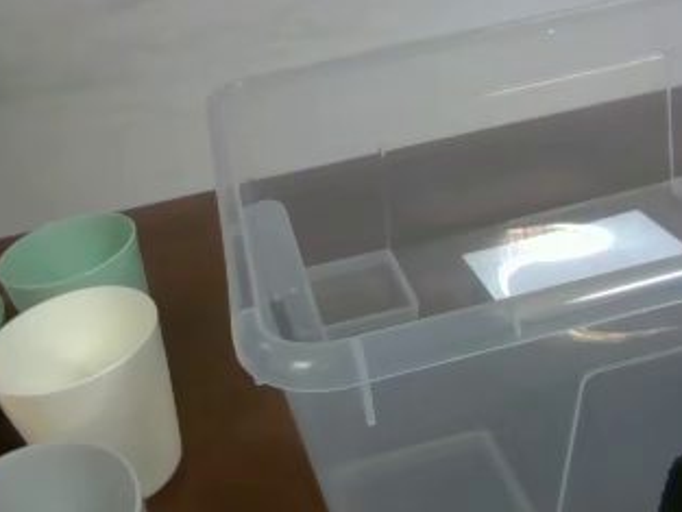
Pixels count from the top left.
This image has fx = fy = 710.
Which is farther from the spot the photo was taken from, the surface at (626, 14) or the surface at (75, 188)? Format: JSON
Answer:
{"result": "surface at (75, 188)"}
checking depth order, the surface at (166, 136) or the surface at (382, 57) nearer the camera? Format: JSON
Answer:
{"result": "surface at (382, 57)"}
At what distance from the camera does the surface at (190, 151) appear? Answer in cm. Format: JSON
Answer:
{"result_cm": 61.3}
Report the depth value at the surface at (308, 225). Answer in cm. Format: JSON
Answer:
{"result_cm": 44.6}
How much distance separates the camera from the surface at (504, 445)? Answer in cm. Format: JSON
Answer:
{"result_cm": 22.1}
